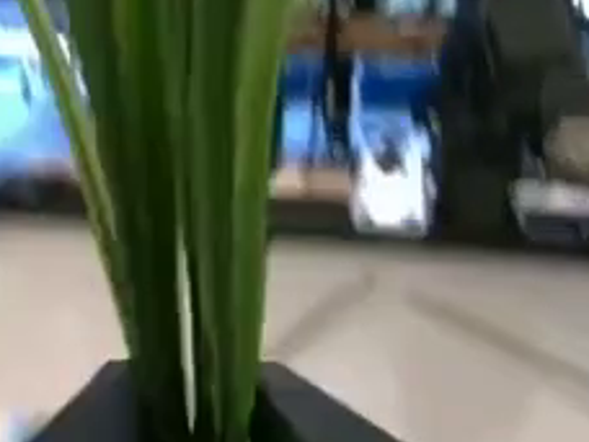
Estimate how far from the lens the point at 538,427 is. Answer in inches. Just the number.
16.4

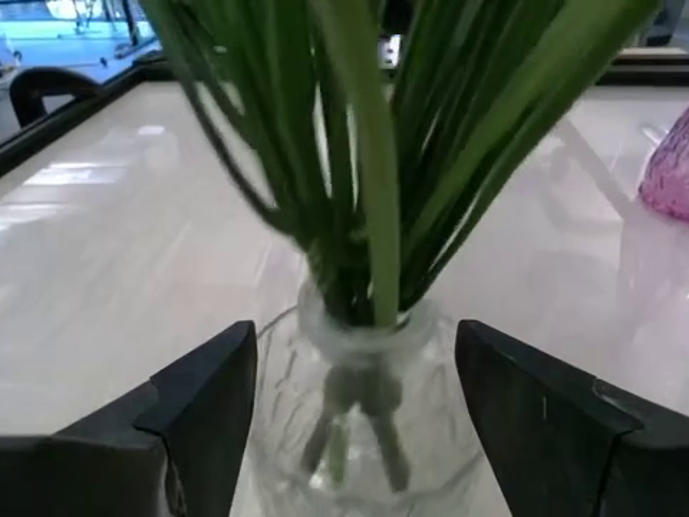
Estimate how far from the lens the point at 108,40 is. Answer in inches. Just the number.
147.0

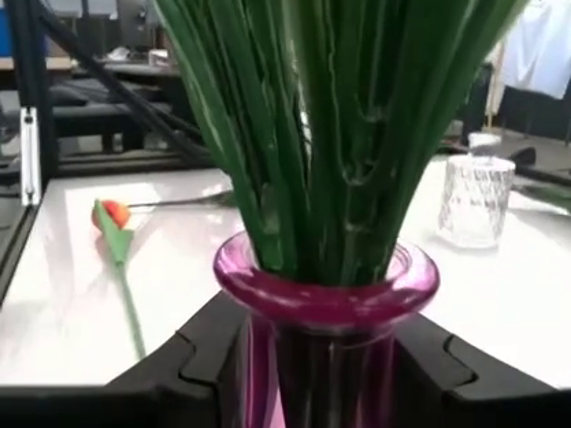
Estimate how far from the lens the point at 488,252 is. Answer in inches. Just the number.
17.4

